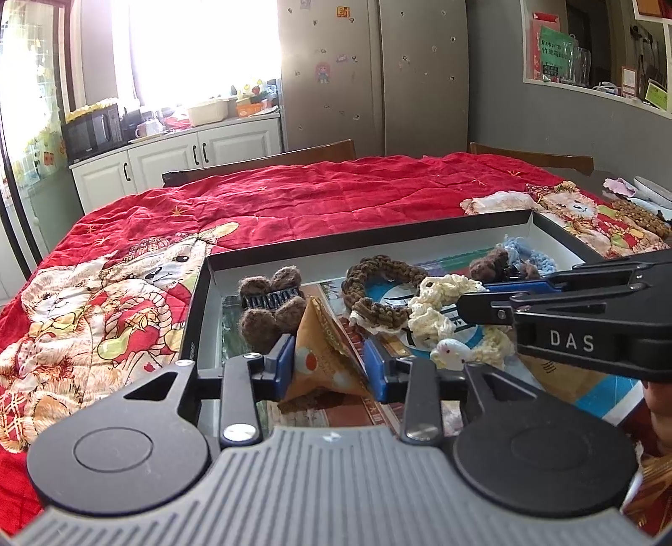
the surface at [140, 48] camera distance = 145.9 cm
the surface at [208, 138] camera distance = 151.0 cm
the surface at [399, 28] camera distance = 107.6 cm
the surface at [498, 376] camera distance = 8.6 cm
